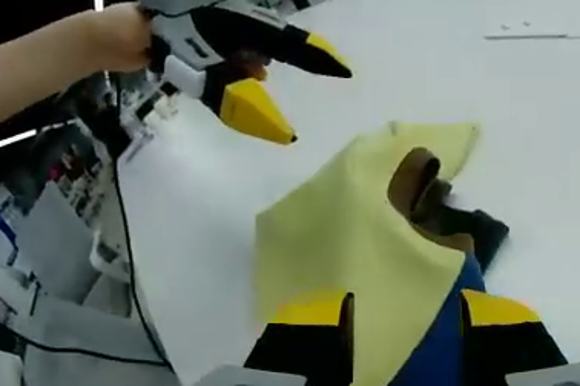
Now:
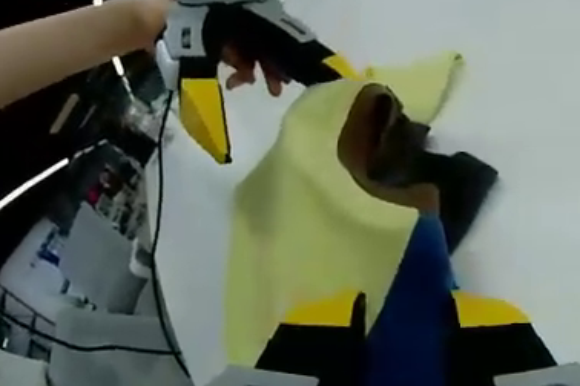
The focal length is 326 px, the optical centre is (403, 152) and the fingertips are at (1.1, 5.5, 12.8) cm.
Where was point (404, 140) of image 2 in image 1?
[435, 196]
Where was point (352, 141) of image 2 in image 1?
[399, 191]
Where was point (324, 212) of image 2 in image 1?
[383, 252]
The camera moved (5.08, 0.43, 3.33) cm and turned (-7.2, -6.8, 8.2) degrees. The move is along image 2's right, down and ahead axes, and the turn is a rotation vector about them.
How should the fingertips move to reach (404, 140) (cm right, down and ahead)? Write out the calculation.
Same point in image 1: (435, 196)
Lens distortion: small
Corrected for the turn = (435, 196) rotated by (7.2, 6.8, -8.2) degrees = (477, 147)
Disparity in x = 477 - 404 = 73 px
Pixels from centre = 477 - 403 = 74 px
Depth = (focal length · move right - pixels from centre · move ahead) / disparity = (326 · 5.08 - 74 · 3.33) / 73 = (1656.08 - 246.42) / 73 = 1409.66 / 73 = 19.3 cm
Right of the camera = (x - centre x) · depth / focal length = (404 - 403) · 19.3 / 326 = 0.1 cm
Down from the camera = (y - centre y) · depth / focal length = (140 - 152) · 19.3 / 326 = -0.7 cm
Offset = (right, down, depth) - fingertips = (0.1, -0.7, 19.3) - (1.1, 5.5, 12.8) = (-1.0, -6.2, 6.5) cm
Between the fingers? no
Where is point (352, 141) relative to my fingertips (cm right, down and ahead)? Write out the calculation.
Same point in image 1: (399, 191)
Lens distortion: small
Corrected for the turn = (399, 191) rotated by (7.2, 6.8, -8.2) degrees = (440, 147)
Disparity in x = 440 - 352 = 88 px
Pixels from centre = 440 - 403 = 37 px
Depth = (focal length · move right - pixels from centre · move ahead) / disparity = (326 · 5.08 - 37 · 3.33) / 88 = (1656.08 - 123.21) / 88 = 1532.87 / 88 = 17.4 cm
Right of the camera = (x - centre x) · depth / focal length = (352 - 403) · 17.4 / 326 = -2.7 cm
Down from the camera = (y - centre y) · depth / focal length = (141 - 152) · 17.4 / 326 = -0.6 cm
Offset = (right, down, depth) - fingertips = (-2.7, -0.6, 17.4) - (1.1, 5.5, 12.8) = (-3.8, -6.1, 4.6) cm
Between the fingers? no
